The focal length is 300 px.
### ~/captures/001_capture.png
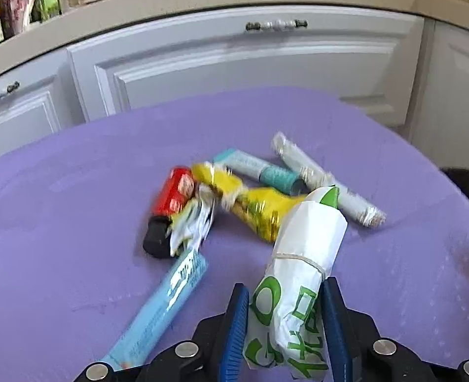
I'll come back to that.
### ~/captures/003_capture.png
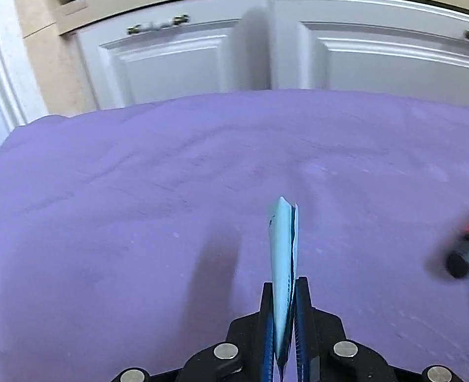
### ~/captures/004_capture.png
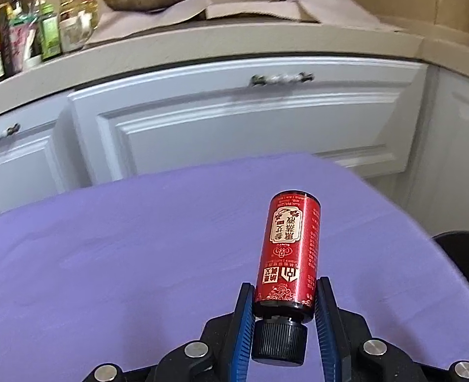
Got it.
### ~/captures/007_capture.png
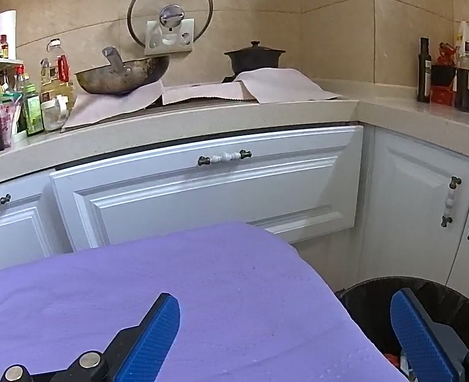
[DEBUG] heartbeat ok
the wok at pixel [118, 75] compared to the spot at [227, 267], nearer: the spot at [227, 267]
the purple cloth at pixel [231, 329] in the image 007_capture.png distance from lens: 29.6 centimeters
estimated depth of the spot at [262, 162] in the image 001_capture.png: 24.5 centimeters
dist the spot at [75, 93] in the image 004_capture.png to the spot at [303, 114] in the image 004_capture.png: 44.4 centimeters
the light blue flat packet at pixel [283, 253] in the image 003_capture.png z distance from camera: 11.4 centimeters
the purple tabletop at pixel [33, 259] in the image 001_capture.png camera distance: 19.9 centimeters
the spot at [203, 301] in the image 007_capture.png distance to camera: 34.2 centimeters
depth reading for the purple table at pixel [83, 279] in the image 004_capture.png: 25.0 centimeters
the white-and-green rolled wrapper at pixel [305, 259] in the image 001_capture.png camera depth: 11.0 centimeters
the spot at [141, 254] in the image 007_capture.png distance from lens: 44.0 centimeters
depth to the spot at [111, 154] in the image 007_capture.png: 62.8 centimeters
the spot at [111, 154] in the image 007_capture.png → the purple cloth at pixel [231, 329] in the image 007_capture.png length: 48.2 centimeters
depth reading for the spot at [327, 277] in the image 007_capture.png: 96.6 centimeters
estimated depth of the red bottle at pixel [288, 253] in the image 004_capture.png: 11.0 centimeters
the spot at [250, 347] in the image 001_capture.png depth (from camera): 10.7 centimeters
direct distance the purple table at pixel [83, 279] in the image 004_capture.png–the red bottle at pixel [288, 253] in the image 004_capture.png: 22.4 centimeters
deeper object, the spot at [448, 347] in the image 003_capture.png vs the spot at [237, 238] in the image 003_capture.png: the spot at [237, 238] in the image 003_capture.png
